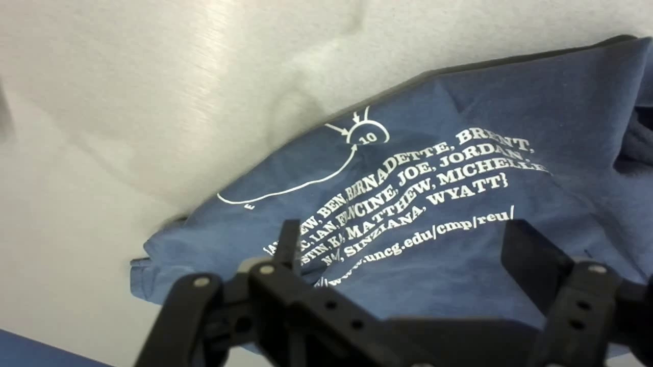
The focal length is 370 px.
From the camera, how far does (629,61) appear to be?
0.620 feet

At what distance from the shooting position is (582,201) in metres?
0.236

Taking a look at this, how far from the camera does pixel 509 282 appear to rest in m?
0.318

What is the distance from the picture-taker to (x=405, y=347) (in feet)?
0.248

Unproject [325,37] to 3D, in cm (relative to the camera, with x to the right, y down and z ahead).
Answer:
(-0.2, -9.2, 23.5)

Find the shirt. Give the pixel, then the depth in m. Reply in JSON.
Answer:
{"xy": [555, 117], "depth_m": 0.199}

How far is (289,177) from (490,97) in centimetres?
15.4

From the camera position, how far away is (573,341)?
0.079m

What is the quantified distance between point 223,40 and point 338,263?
0.624 feet

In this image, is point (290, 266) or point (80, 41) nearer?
point (290, 266)

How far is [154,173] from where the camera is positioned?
33.7cm

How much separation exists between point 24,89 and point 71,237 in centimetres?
18.7

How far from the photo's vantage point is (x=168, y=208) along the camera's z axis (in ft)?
1.192

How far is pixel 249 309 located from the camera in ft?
0.372

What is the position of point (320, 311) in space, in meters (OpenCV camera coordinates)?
(-0.002, 0.030, 0.090)

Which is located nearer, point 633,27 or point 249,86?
point 633,27

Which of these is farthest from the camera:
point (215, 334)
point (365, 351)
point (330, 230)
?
point (330, 230)
